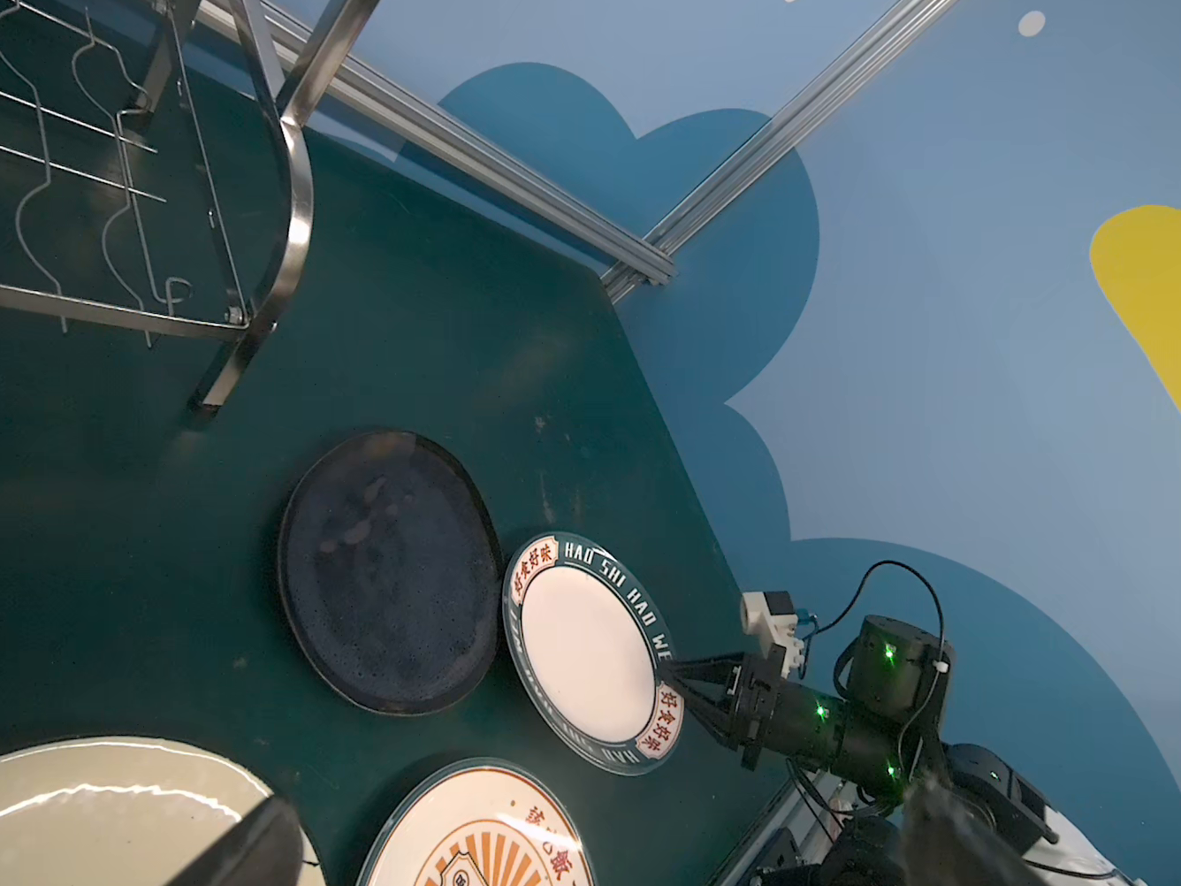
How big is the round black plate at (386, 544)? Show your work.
Physical size: about 18.2 cm
Edge pixels: (389, 431), (389, 713)
Apparent size = 713 - 431 = 282 px
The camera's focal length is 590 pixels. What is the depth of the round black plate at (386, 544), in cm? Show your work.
Depth = focal length * physical size / apparent size = 590 * 18.2 / 282 = 38.1 cm
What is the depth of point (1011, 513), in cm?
69.9
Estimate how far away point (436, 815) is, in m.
0.340
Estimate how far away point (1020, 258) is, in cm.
69.7
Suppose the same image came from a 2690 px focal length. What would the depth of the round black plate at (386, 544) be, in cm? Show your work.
Depth = focal length * physical size / apparent size = 2690 * 18.2 / 282 = 173.6 cm
